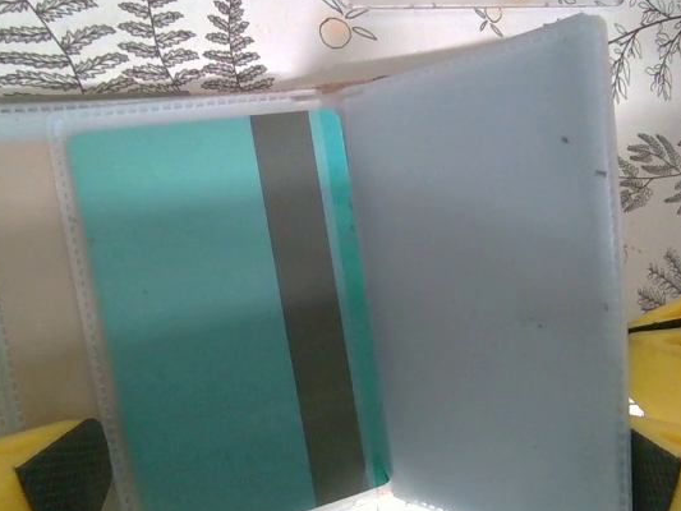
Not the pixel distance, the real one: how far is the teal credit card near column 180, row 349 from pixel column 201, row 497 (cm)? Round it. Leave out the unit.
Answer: 3
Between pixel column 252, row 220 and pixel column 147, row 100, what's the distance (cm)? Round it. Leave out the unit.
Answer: 3
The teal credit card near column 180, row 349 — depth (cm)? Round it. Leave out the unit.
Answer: 10
